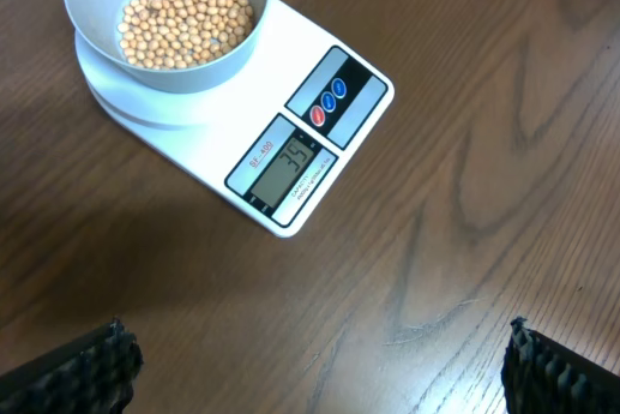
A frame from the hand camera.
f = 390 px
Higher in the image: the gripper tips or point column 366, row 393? The gripper tips
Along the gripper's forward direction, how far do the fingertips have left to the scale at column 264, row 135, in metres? 0.205 m
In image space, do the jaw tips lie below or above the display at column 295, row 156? Below
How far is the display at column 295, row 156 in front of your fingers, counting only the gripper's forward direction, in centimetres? 20.1 cm
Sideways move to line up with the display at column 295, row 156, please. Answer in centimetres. Left: 2.1 cm
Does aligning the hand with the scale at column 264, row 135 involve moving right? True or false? False
